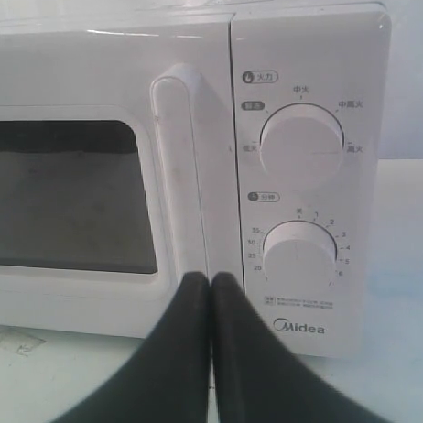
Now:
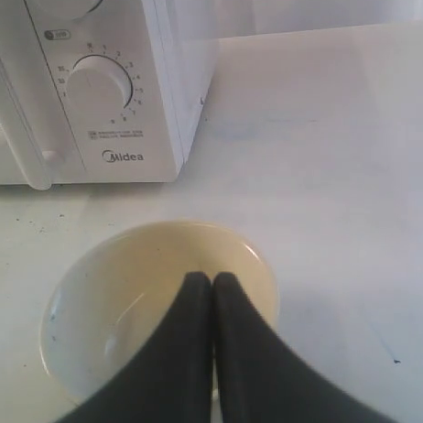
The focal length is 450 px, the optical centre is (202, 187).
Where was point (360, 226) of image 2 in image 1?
out of view
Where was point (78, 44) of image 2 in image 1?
[285, 208]
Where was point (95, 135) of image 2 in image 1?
[272, 300]
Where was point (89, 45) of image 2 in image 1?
[298, 210]
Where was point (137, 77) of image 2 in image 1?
[347, 247]
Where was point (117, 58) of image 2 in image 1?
[329, 226]
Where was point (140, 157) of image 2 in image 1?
[321, 331]
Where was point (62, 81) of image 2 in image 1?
[252, 243]
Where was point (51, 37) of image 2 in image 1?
[255, 199]
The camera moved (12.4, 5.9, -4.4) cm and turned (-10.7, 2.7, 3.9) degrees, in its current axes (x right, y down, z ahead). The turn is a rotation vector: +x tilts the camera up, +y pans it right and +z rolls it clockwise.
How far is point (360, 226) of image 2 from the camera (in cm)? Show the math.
In image 1: out of view, so can't triangulate
Depth ≈ 34.8 cm
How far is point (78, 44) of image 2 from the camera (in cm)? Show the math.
In image 1: (285, 208)
Lens distortion: small
Corrected for the turn = (285, 208) rotated by (10.7, -2.7, -3.9) degrees = (262, 119)
Shift in x = 262 - 78 = 184 px
Pixels from centre = 262 - 202 = 60 px
Depth = (focal length × move right - pixels from centre × move ahead) / shift = (450 × 12.4 - 60 × (-4.4)) / 184 = (5580 - (-264)) / 184 = 5844 / 184 = 31.8 cm
